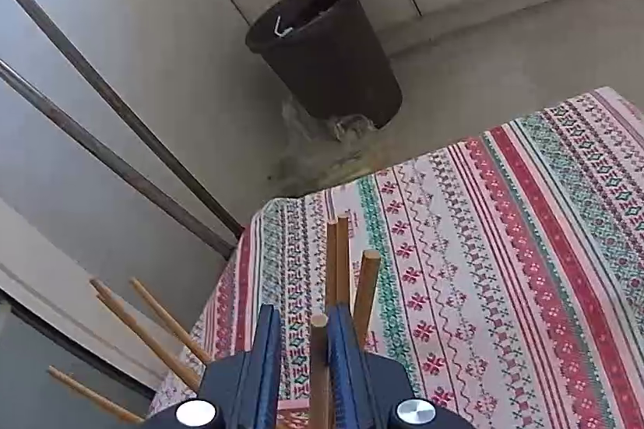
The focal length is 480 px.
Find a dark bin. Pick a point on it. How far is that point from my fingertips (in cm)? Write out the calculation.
Where the fingertips would meet: at (306, 336), depth ≈ 12.9 cm
Dark bin: at (317, 39), depth ≈ 86.3 cm
Ahead = object depth - fingertip depth = 86.3 - 12.9 = 73.4 cm
Right of the fingertips ≈ 2.6 cm
Down from the fingertips ≈ -34.5 cm
Distance = sqrt(ahead^2 + right^2 + down^2) = sqrt(73.4^2 + 2.6^2 + (-34.5)^2) = 81.1 cm
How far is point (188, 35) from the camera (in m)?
0.948
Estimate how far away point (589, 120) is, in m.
0.402
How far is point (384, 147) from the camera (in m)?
0.983
